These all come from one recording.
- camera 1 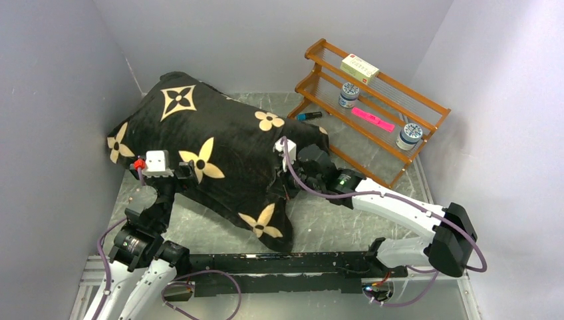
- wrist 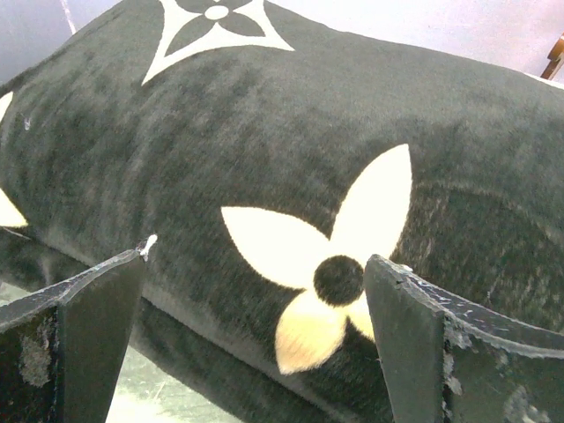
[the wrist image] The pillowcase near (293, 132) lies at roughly 0.25 metres from the camera.
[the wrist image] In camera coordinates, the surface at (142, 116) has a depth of 0.28 metres.
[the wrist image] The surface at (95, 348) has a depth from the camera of 0.11 metres.
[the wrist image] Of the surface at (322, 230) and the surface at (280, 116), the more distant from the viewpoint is the surface at (280, 116).
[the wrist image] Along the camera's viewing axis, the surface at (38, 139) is 0.30 metres out.
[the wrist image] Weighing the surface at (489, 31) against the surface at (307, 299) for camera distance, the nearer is the surface at (307, 299).
